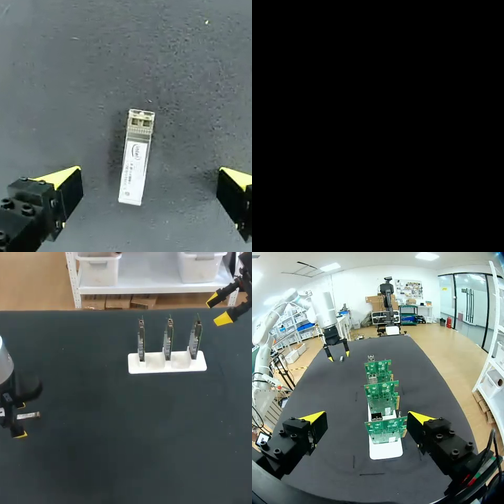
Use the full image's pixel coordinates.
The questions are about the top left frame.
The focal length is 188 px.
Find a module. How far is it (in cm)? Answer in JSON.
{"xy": [136, 166], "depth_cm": 10.2}
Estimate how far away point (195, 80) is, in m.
0.11
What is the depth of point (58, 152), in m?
0.11
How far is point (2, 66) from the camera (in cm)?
12.0
